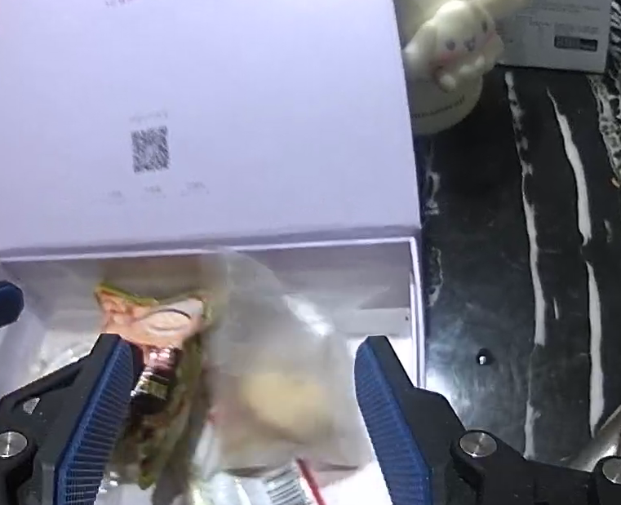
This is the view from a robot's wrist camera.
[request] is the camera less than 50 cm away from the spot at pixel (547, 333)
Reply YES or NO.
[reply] YES
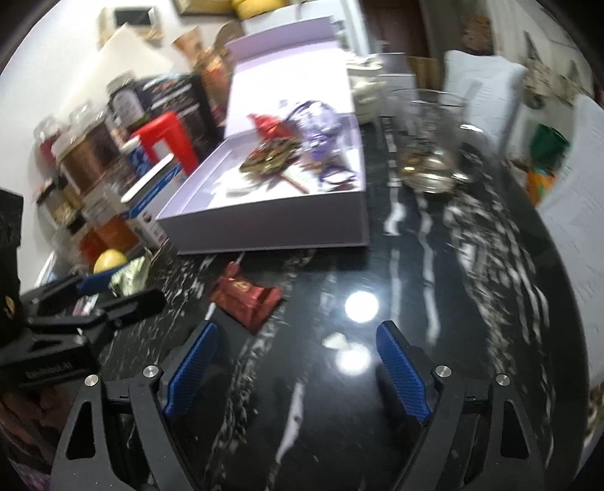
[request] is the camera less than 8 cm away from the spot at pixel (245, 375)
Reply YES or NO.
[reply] NO
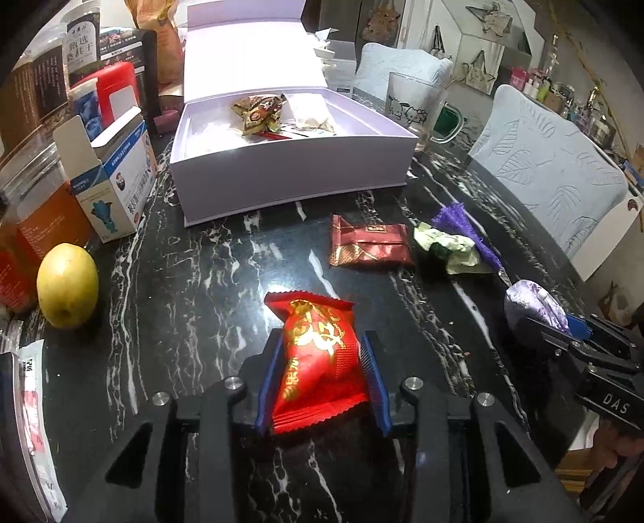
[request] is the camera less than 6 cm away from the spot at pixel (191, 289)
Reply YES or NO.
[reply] NO
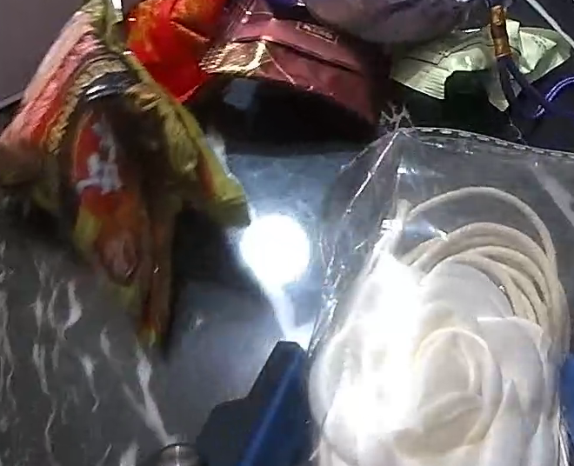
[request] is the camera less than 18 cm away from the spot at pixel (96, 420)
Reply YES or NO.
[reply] YES
